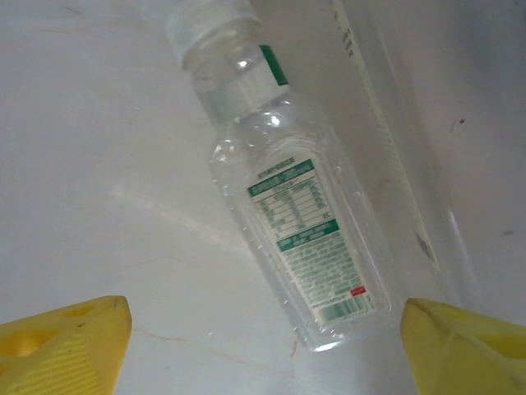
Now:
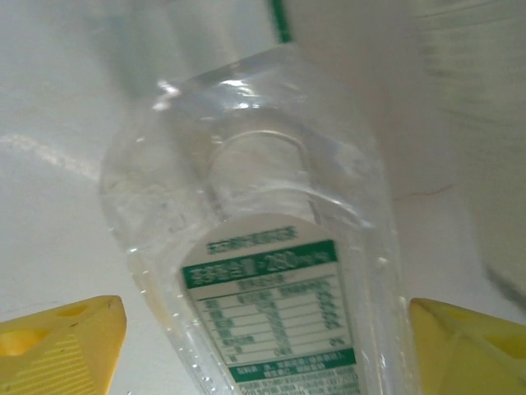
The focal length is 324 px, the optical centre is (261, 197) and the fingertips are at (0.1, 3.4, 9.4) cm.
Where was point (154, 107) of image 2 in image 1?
[231, 126]
